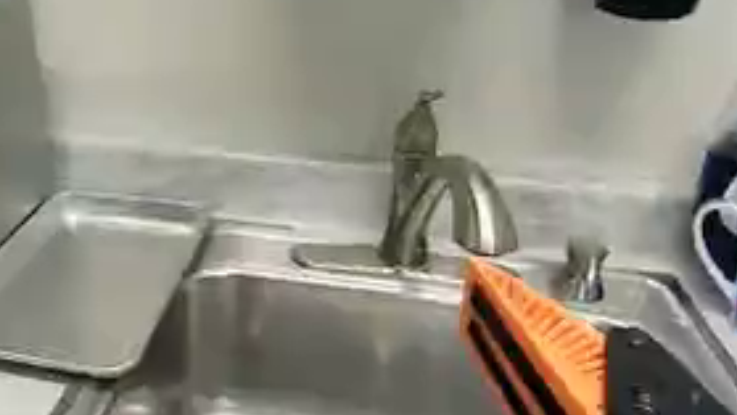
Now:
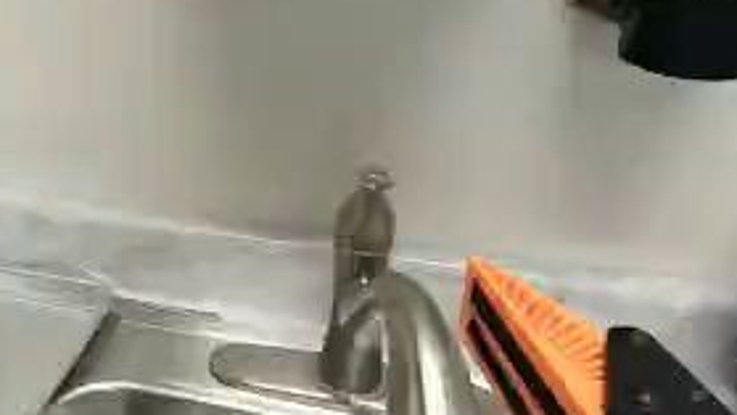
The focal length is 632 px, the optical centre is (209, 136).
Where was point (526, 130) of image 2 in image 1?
[530, 69]
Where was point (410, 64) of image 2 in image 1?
[443, 22]
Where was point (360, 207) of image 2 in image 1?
[414, 120]
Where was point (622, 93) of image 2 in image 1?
[596, 36]
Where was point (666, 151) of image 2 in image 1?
[633, 81]
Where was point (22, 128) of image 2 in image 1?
[133, 83]
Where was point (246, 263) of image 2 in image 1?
[315, 183]
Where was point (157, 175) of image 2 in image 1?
[242, 117]
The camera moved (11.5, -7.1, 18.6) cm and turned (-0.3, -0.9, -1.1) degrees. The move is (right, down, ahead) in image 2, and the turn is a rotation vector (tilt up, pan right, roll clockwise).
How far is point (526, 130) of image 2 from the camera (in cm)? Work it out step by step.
In image 1: (530, 69)
Lens distortion: small
Without the rotation = (530, 69) rotated by (0.3, 0.9, 1.1) degrees = (544, 71)
Shift in y = 71 - 130 = -59 px
Pixels from centre = 71 - 136 = -65 px
Depth = (focal length * move down - pixels from centre * move ahead) / shift = (632 * (-7.1) - (-65) * 18.6) / (-59) = (-4487.2 - (-1209)) / (-59) = -3278.2 / (-59) = 55.6 cm
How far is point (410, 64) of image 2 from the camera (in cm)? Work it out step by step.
In image 1: (443, 22)
Lens distortion: small
Without the rotation = (443, 22) rotated by (0.3, 0.9, 1.1) degrees = (457, 23)
Shift in x = 457 - 410 = 47 px
Pixels from centre = 457 - 209 = 248 px
Depth = (focal length * move right - pixels from centre * move ahead) / shift = (632 * 11.5 - 248 * 18.6) / 47 = (7268 - 4612.8) / 47 = 2655.2 / 47 = 56.5 cm
